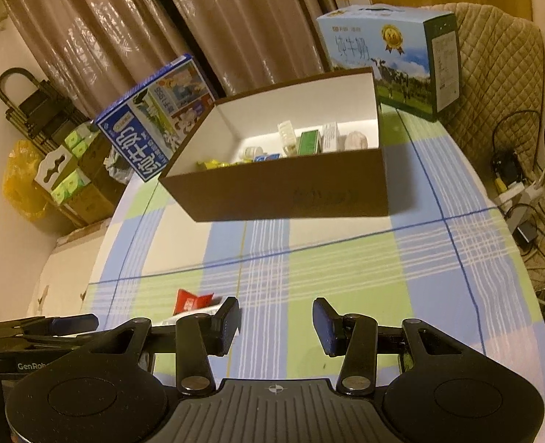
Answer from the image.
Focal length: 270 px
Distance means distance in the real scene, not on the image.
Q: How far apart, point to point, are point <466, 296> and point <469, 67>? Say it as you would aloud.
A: Fifty-seven centimetres
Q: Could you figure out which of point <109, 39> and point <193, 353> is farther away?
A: Point <109, 39>
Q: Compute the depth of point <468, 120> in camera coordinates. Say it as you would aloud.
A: Fifty-six centimetres
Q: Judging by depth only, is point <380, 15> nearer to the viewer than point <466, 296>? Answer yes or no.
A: No
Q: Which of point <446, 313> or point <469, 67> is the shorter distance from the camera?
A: Point <446, 313>
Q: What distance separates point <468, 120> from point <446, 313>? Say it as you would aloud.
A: Fifty-nine centimetres
